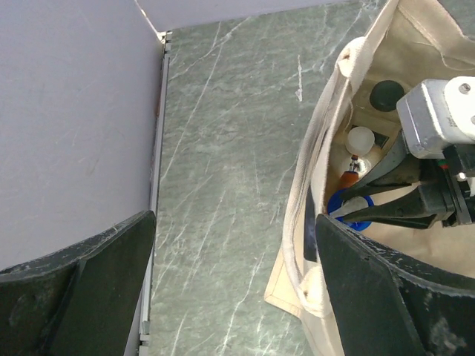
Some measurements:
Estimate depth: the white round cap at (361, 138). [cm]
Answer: 33.9
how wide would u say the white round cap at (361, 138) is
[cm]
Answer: 3.0
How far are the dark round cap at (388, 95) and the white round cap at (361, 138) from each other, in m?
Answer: 0.059
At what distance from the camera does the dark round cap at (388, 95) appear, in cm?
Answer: 33.6
